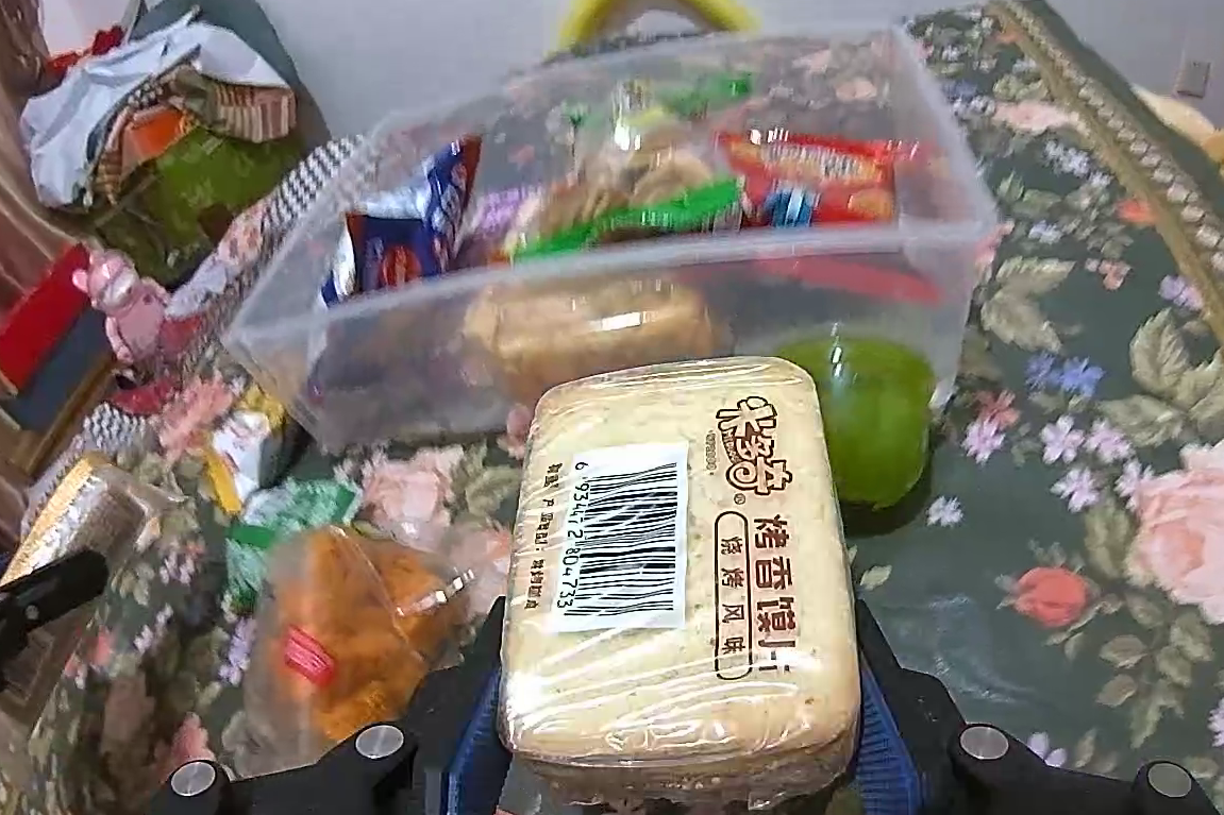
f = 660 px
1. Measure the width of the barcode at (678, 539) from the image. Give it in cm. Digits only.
2.0
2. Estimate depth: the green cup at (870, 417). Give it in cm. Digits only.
16.0
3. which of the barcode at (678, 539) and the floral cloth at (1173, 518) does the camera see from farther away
floral cloth
